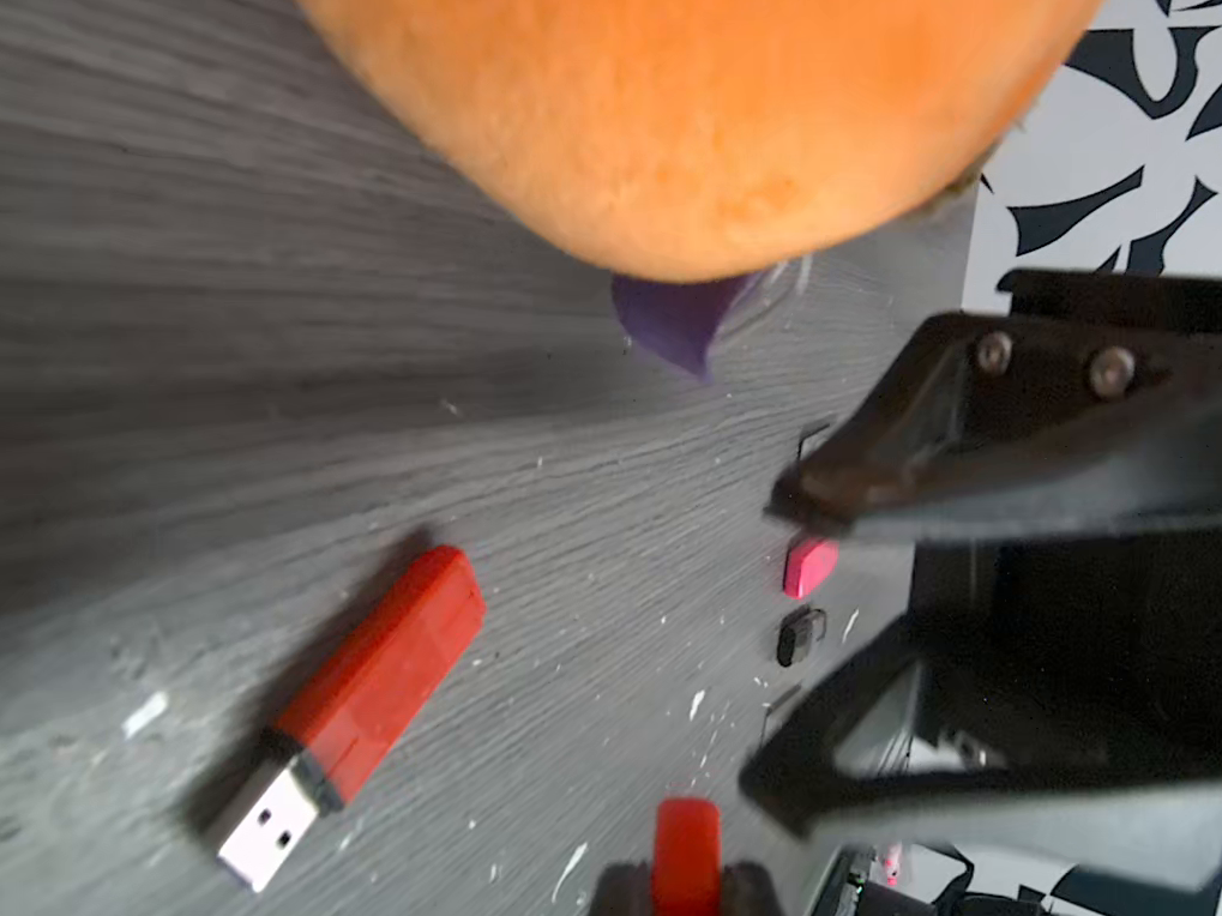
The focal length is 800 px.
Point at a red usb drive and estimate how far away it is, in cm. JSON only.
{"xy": [348, 716], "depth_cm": 11.9}
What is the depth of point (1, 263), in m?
0.077
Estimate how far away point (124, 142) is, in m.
0.085
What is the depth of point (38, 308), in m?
0.081
